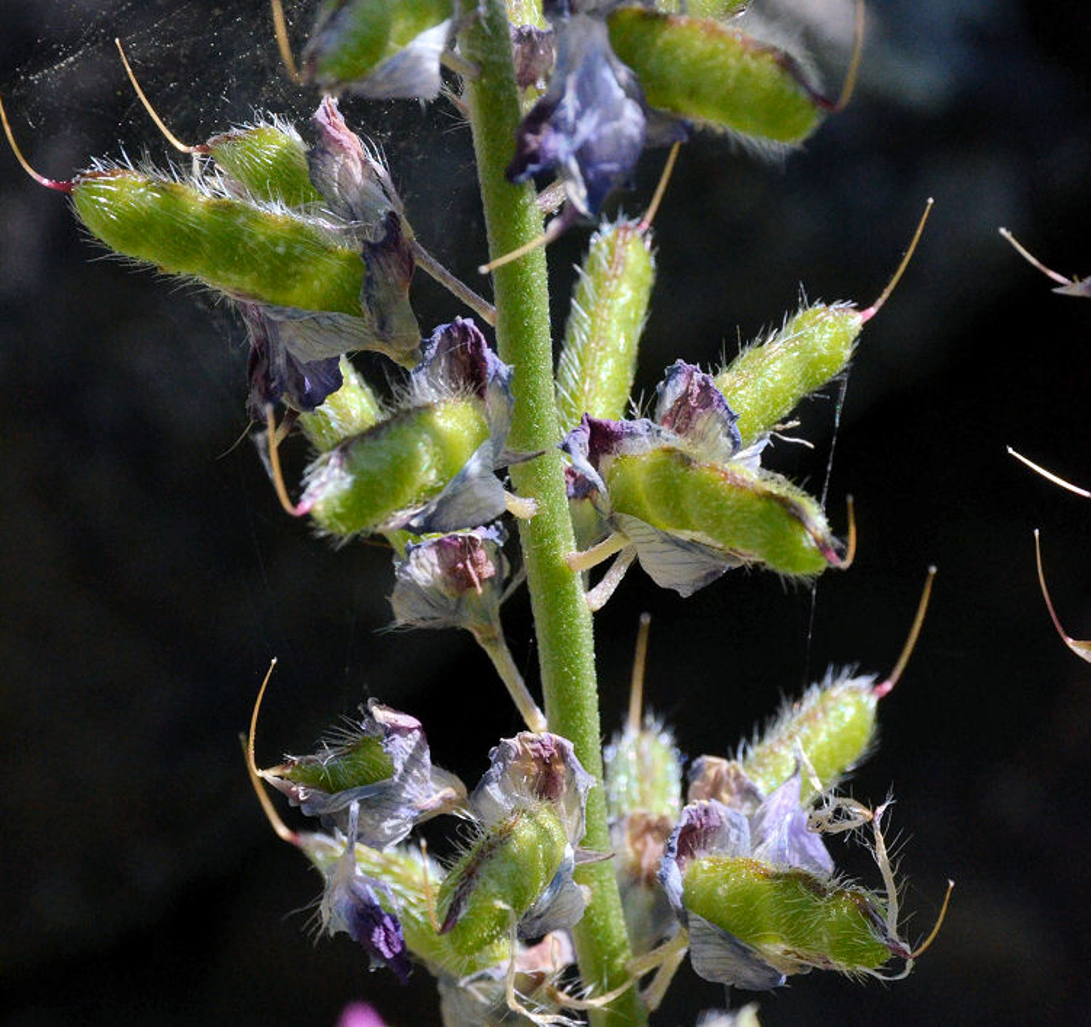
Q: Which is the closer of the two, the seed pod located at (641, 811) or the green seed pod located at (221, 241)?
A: The green seed pod.
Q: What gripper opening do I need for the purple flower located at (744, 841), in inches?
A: 0.4 inches.
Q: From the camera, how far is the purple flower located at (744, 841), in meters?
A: 0.119 meters.
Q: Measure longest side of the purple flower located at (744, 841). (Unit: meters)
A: 0.013 meters.
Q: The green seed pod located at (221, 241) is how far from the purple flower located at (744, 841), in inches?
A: 1.7 inches.
